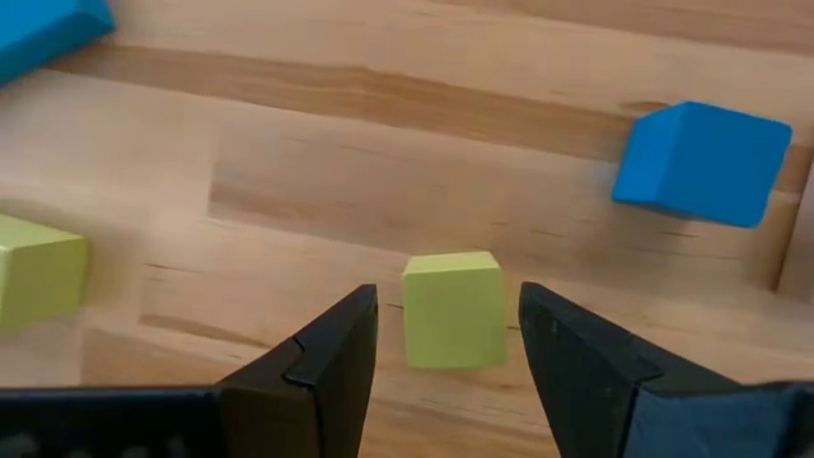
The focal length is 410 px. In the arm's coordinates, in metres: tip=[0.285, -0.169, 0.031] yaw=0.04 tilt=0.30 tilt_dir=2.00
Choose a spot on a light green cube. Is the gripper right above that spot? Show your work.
Light green cube: pixel (453, 323)
Going straight down, the gripper lands at: (456, 290)
Error right in the image ≈ -0.001 m
Error up in the image ≈ -0.010 m
Image right, in the arm's axes = (cos(yaw), sin(yaw)) = (cos(0.04), sin(0.04)) = (0.999, 0.040)
Image up, in the arm's axes = (-sin(yaw), cos(yaw)) = (-0.040, 0.999)
Move = error right × image right + error up × image up = -0.001 × (0.999, 0.040) + (-0.010) × (-0.040, 0.999) = (-0.001, -0.010) m
Goal = tip + move = (0.285, -0.169) + (-0.001, -0.010) = (0.284, -0.179) m
Distance to move = √((-0.001)² + (-0.010)²) = 0.010 m
Lined up (within 0.02 m)? 0.010 < 0.02, so yes
